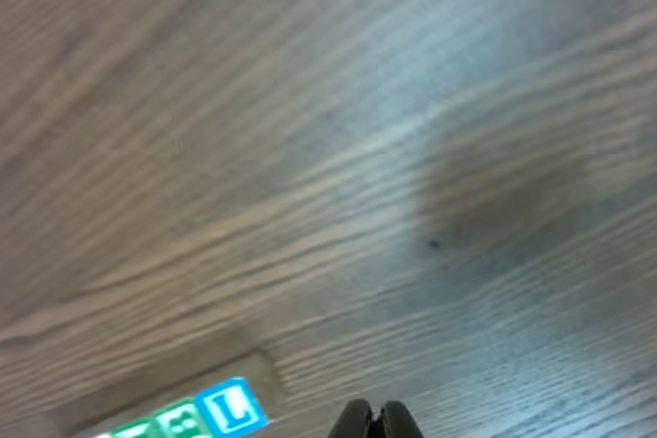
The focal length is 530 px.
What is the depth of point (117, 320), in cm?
30.4
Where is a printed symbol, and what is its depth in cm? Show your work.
Pixel: (227, 403)
Edges: (219, 385), (243, 435)
Size in the image = sqrt((243 - 219)^2 + (435 - 385)^2) = 55 px
Real size: about 2.9 cm
Distance = focal length * real size / size in the image = 530 * 2.9 / 55 = 27.9 cm
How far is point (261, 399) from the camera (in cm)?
27.5
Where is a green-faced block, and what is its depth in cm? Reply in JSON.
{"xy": [180, 424], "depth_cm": 27.6}
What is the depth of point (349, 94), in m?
0.25
